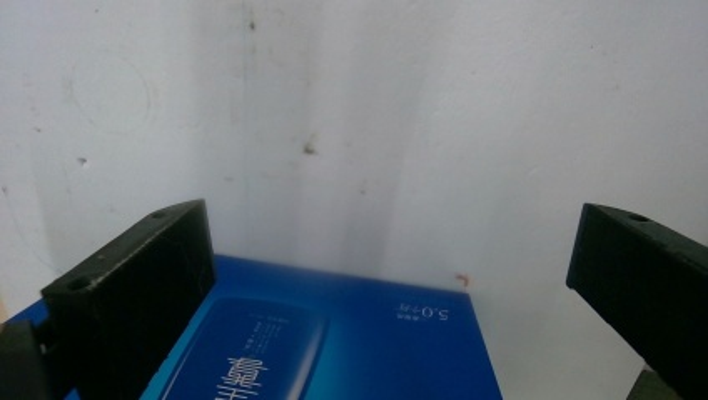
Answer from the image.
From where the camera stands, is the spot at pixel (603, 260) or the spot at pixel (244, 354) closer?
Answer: the spot at pixel (603, 260)
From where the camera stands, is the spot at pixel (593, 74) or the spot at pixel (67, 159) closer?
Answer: the spot at pixel (593, 74)
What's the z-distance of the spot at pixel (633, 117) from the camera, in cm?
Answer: 20.2 cm
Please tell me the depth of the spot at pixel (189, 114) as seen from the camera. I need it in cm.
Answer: 22.4 cm
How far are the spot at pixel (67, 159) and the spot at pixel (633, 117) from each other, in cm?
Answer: 35.6 cm
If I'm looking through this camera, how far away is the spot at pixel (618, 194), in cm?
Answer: 21.8 cm
